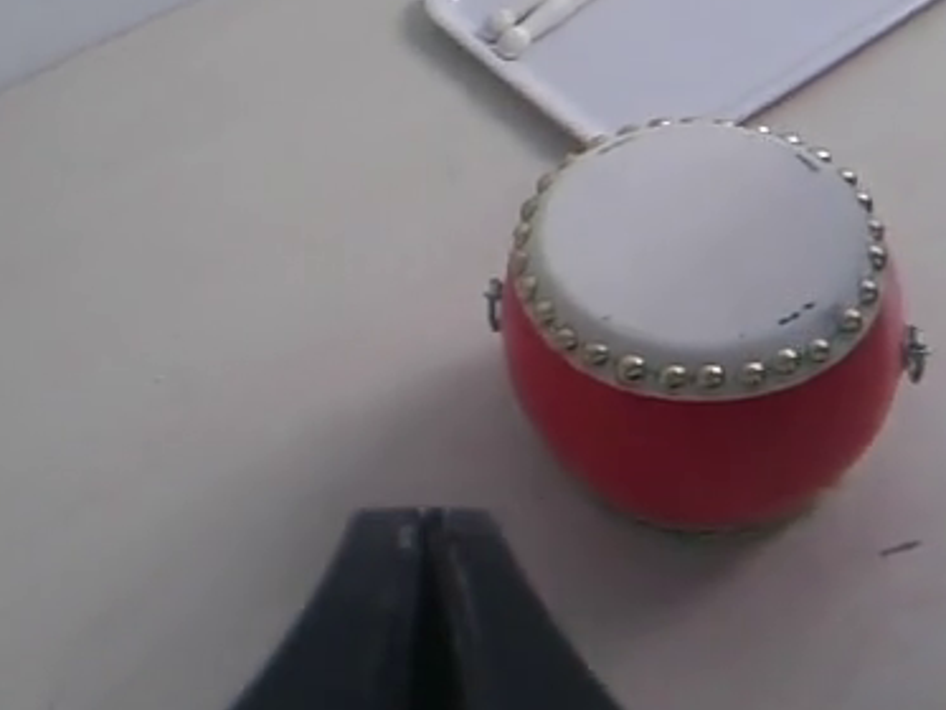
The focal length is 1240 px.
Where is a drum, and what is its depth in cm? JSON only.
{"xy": [711, 343], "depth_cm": 38.2}
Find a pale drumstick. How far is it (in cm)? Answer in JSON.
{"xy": [559, 8], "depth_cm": 64.6}
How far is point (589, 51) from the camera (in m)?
0.631
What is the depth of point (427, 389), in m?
0.517
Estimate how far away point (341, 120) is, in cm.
63.3
